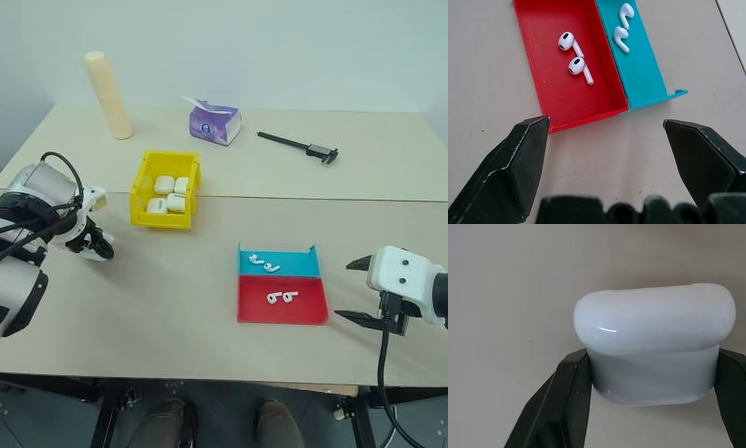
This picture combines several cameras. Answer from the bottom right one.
The width of the white case near (653, 344) is 4.7 centimeters.
The white case near (653, 344) is at a depth of 7.5 centimeters.
